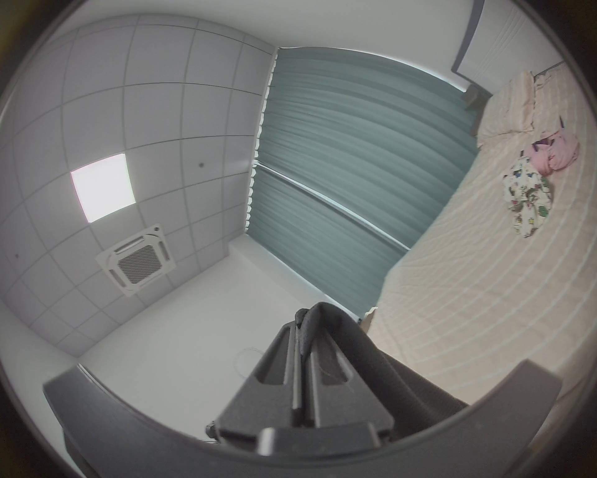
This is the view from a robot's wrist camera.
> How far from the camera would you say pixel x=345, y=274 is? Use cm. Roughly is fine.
244 cm
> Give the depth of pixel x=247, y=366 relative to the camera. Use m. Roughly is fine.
1.97 m
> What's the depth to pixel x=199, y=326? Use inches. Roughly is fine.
86 in
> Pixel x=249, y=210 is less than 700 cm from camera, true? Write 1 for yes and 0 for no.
1
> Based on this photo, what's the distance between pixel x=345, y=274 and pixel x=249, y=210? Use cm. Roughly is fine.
215 cm
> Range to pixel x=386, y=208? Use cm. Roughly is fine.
169 cm
